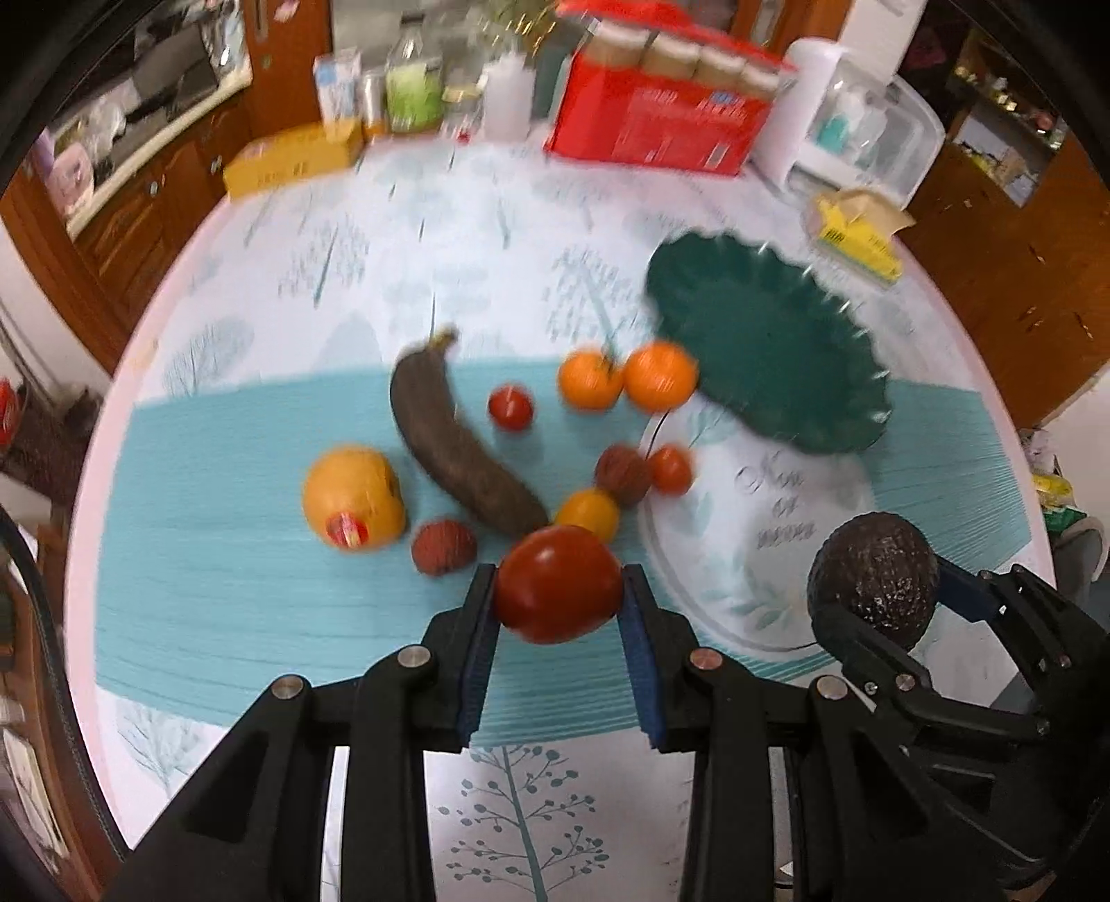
Query: For the dark green scalloped bowl located at (780, 349) and the small red tomato located at (510, 402), whose distance to the camera is larger?
Result: The more distant is the dark green scalloped bowl.
Query: In this picture, how far from the camera is the yellow tissue box located at (306, 151)? A rough figure will do.
Result: Roughly 34 centimeters.
Query: I'm wondering whether the small red tomato located at (510, 402) is less wide than 1.5 centimeters. (yes/no)
Result: no
